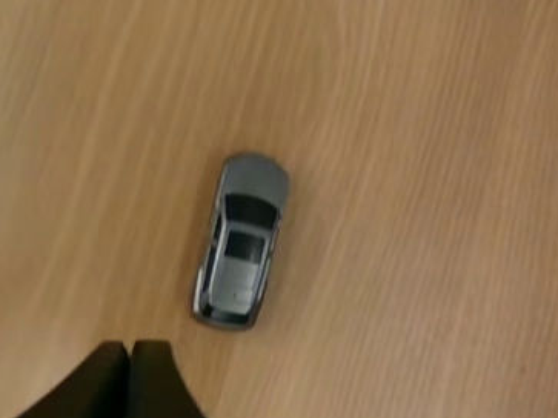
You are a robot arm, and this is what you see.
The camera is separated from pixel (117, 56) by 222 mm.
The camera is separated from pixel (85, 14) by 220 mm.
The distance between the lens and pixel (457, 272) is 247 mm.
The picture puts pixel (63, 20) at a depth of 219 mm.
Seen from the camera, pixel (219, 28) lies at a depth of 230 mm.
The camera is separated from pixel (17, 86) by 215 mm.
